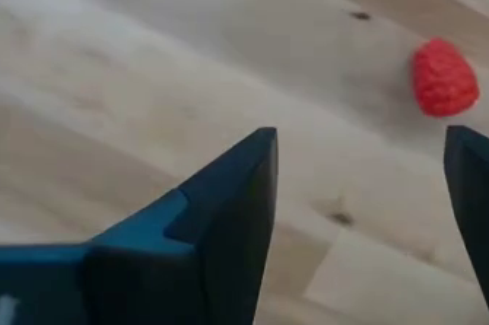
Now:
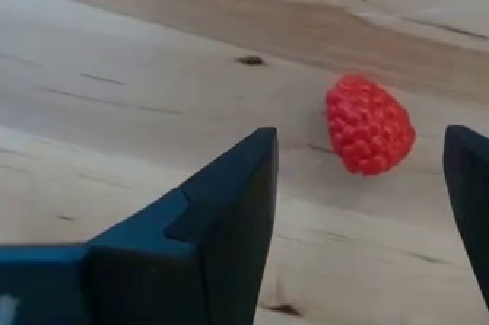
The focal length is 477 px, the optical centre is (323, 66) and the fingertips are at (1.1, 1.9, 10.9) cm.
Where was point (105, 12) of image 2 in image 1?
out of view
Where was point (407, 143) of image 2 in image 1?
[473, 98]
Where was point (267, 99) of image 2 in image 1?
[368, 47]
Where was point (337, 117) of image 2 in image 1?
[422, 69]
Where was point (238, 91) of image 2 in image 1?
[346, 37]
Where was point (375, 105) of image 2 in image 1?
[453, 65]
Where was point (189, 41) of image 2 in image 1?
out of view
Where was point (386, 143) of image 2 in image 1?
[457, 94]
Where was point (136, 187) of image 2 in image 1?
[250, 97]
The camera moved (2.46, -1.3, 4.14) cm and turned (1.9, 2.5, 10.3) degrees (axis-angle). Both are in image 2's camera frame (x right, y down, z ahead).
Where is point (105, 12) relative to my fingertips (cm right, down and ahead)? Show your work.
In image 1: out of view, so can't triangulate
Estimated depth ≈ 13.4 cm
Right of the camera = (x - centre x) × depth / focal length = (105 - 323) × 13.4 / 477 = -6.1 cm
Down from the camera = (y - centre y) × depth / focal length = (12 - 66) × 13.4 / 477 = -1.5 cm
Offset = (right, down, depth) - fingertips = (-6.1, -1.5, 13.4) - (1.1, 1.9, 10.9) = (-7.2, -3.4, 2.5) cm
Between the fingers? no
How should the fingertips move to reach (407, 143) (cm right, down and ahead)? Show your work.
In image 1: (473, 98)
Lens distortion: small
Corrected for the turn = (473, 98) rotated by (-1.9, -2.5, -10.3) degrees = (455, 88)
Disparity in y = 88 - 143 = -55 px
Pixels from centre = 88 - 66 = 22 px
Depth = (focal length × move down - pixels from centre × move ahead) / disparity = (477 × (-1.3) - 22 × 4.14) / (-55) = (-620.1 - 91.08) / (-55) = -711.18 / (-55) = 12.9 cm
Right of the camera = (x - centre x) × depth / focal length = (407 - 323) × 12.9 / 477 = 2.3 cm
Down from the camera = (y - centre y) × depth / focal length = (143 - 66) × 12.9 / 477 = 2.1 cm
Offset = (right, down, depth) - fingertips = (2.3, 2.1, 12.9) - (1.1, 1.9, 10.9) = (1.2, 0.2, 2.0) cm
Between the fingers? no
